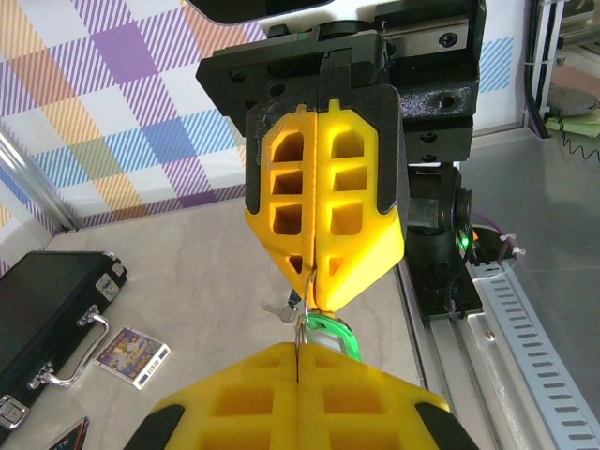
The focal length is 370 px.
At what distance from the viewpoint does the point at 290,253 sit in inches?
4.53

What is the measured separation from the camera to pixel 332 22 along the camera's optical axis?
139mm

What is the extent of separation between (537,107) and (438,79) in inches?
25.92

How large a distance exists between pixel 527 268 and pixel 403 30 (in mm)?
425

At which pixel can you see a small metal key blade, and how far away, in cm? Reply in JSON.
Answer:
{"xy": [278, 309], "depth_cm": 49.8}

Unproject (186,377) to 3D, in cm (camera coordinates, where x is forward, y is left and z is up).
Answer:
(45.5, 13.5, -18.8)

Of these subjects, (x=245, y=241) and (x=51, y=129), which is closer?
(x=245, y=241)

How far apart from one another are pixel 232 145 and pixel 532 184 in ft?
1.782

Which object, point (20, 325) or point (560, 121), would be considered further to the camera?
point (560, 121)

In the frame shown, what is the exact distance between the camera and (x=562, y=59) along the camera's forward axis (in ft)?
2.819

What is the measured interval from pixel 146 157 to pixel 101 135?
0.096 m

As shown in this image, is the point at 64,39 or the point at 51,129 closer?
the point at 64,39

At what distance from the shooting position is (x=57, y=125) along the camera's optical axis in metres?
0.747

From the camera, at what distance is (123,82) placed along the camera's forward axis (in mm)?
688

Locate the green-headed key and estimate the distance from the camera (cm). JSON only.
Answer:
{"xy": [330, 330], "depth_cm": 11.1}

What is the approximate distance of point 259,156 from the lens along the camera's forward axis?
4.84 inches

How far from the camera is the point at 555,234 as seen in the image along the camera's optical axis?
47.7 cm

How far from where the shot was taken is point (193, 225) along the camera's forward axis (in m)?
0.714

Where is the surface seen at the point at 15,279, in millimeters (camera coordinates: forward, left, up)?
(597, 458, -88)
